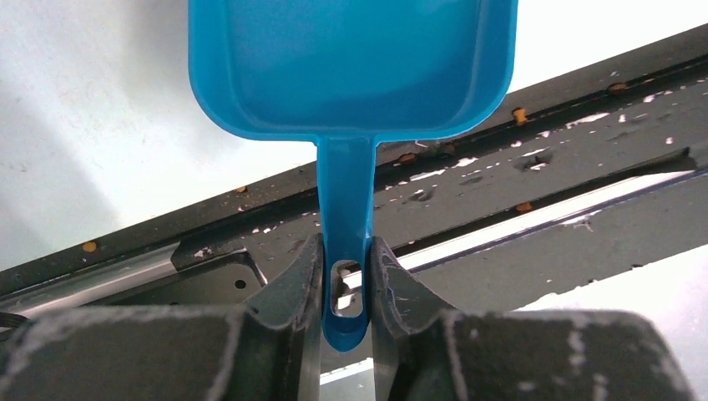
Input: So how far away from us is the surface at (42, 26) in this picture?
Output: 15.3 cm
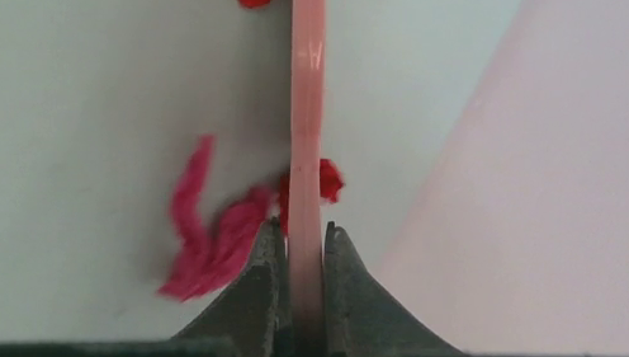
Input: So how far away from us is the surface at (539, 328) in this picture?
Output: 41.2 cm
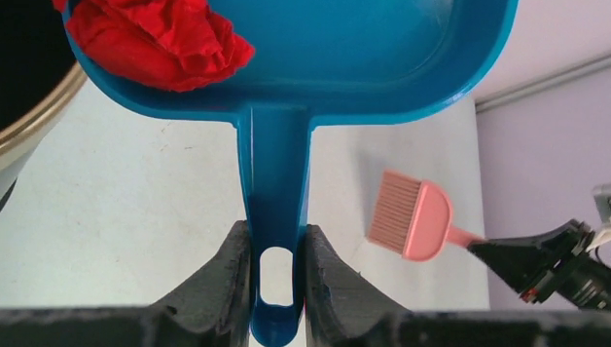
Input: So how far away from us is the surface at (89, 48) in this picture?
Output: 10.4 cm
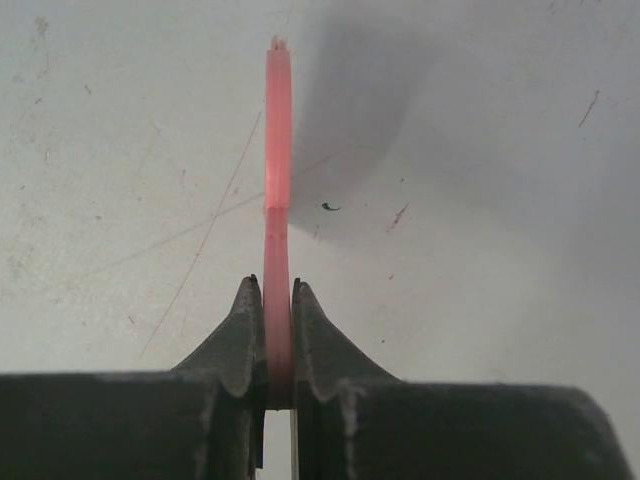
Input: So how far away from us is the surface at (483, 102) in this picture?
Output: 29.0 cm
